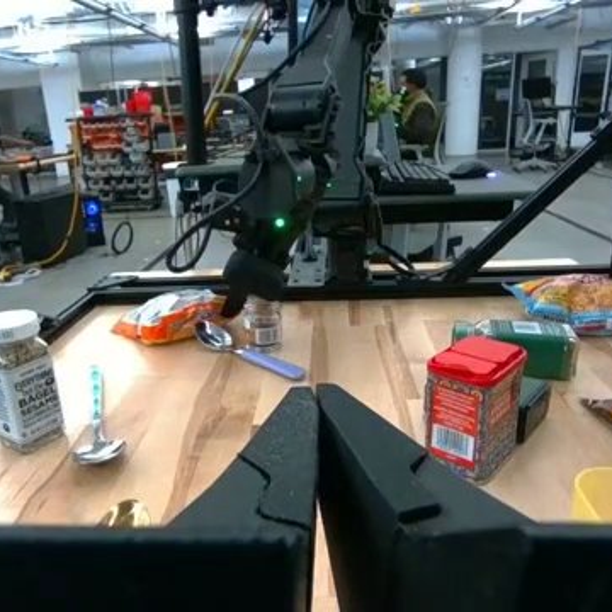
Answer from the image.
- Tap the small spice jar at x=16, y=362 on its side farthest from the light-blue handle at x=284, y=368. Does it scoot right or left as the camera sees it?
- Right
- If the left and right halves of the photo were swapped, would the lid at x=9, y=325 end up in the left half?
- No
- Suppose a robot drags the small spice jar at x=16, y=362 a little to the left. Relative to the image, is that toward the centre or away from the centre?
- Away from the centre
- To keep a tool well away from the light-blue handle at x=284, y=368, on which side of the lid at x=9, y=325 should it wait, left or right in the image?
- Left
